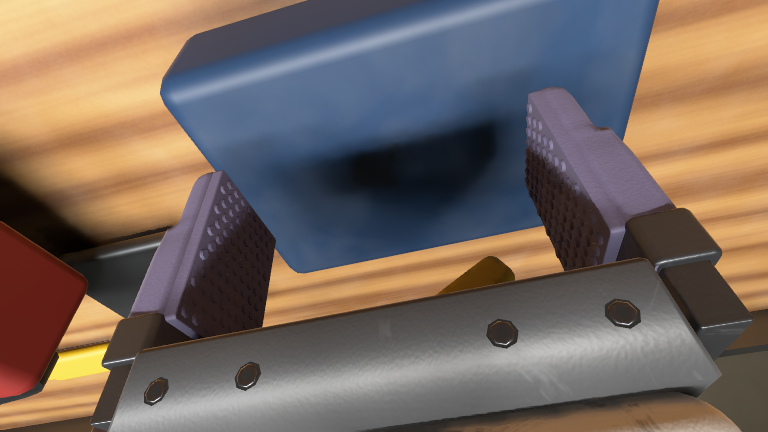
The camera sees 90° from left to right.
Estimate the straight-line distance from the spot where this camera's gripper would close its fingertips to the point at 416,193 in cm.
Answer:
5.5

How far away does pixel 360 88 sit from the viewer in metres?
0.141

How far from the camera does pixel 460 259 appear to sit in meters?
0.355

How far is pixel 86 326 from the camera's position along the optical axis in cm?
40.2

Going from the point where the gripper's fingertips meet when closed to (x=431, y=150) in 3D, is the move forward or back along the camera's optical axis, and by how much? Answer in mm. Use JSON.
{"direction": "forward", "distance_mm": 34}

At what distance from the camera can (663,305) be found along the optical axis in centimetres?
5.7

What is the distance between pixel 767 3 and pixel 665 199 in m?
0.219

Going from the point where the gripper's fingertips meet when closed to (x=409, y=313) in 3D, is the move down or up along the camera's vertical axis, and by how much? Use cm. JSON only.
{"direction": "down", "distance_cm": 3.0}

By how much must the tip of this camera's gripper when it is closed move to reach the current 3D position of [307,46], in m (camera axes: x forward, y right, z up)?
(0.002, -0.026, 0.045)

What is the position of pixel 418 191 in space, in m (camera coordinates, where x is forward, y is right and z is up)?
(0.182, 0.016, 0.011)

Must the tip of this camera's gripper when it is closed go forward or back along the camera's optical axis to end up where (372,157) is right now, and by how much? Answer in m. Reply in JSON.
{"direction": "forward", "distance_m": 0.035}

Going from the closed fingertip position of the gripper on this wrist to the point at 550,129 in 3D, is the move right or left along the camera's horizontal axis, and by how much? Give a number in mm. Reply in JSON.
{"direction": "right", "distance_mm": 43}

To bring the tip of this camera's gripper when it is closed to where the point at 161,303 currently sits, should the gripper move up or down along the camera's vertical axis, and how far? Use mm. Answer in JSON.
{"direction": "down", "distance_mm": 34}

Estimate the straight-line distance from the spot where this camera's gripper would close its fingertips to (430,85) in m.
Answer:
0.041

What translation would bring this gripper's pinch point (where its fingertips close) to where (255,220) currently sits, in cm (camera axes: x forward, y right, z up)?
(0.6, -4.5, -1.5)

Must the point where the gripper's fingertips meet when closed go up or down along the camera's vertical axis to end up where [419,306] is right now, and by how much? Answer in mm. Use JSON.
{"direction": "down", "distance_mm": 29}

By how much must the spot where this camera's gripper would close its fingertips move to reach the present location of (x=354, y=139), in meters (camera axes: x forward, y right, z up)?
(0.027, -0.011, 0.018)

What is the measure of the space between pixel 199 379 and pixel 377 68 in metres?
0.109

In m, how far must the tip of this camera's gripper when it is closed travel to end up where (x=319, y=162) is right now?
0.045

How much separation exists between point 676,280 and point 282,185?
0.146 meters
